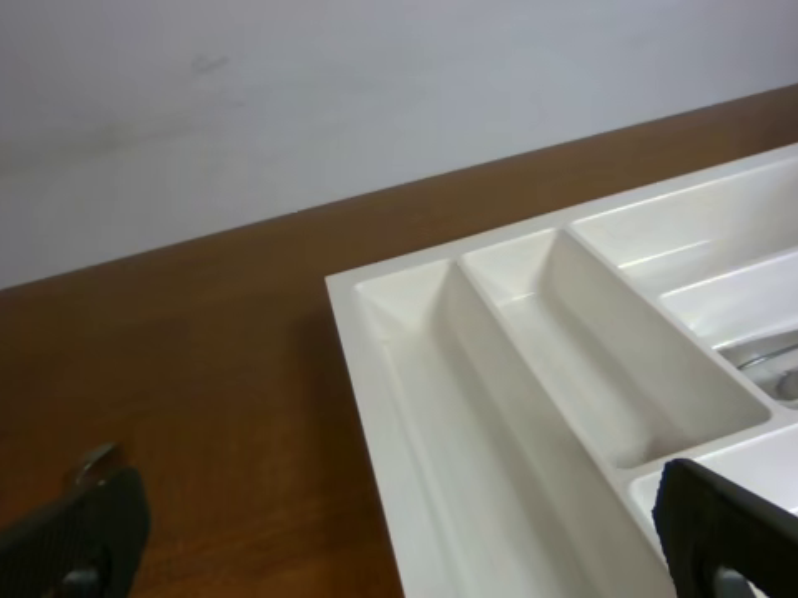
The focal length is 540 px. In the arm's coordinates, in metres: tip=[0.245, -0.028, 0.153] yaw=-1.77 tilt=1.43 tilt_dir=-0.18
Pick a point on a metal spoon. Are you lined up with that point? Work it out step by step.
Metal spoon: pixel (760, 349)
Where the gripper would land if lowered vertically: below the image
Gap right in the image ~ 0.188 m
Gap up in the image ~ 0.187 m
Image right, in the arm's axes = (cos(yaw), sin(yaw)) = (cos(-1.77), sin(-1.77)) = (-0.198, -0.980)
Image up, in the arm's axes = (-sin(yaw), cos(yaw)) = (0.980, -0.198)
Move = gap right * image right + gap up * image up = 0.188 * (-0.198, -0.980) + 0.187 * (0.980, -0.198) = (0.146, -0.221) m
Target = tip + move = (0.245, -0.028) + (0.146, -0.221) = (0.391, -0.249) m
Length of the move = sqrt(0.146**2 + (-0.221)**2) = 0.265 m
Lined up (within 0.02 m)? 0.265 >= 0.02, so no
